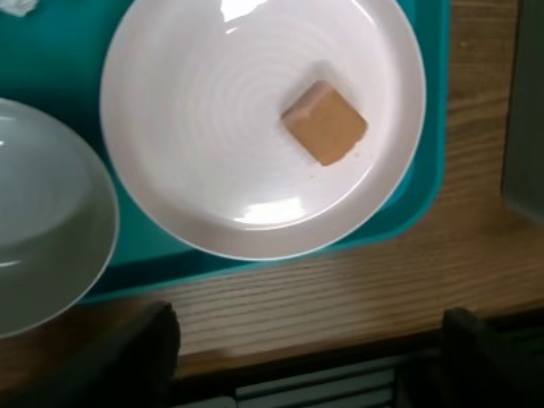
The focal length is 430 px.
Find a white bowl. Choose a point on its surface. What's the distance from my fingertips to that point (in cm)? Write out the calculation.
Where the fingertips would meet: at (305, 323), depth ≈ 9.5 cm
White bowl: at (266, 16), depth ≈ 24.3 cm
Forward = object depth − fingertip depth = 24.3 − 9.5 = 14.8 cm
Right of the fingertips ≈ -2.4 cm
Down from the fingertips ≈ -12.2 cm
Straight-line distance = √(forward² + right² + down²) = √(14.8² + (-2.4)² + (-12.2)²) = 19.3 cm
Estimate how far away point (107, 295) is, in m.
0.263
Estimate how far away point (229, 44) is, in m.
0.244
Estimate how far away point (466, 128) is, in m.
0.309
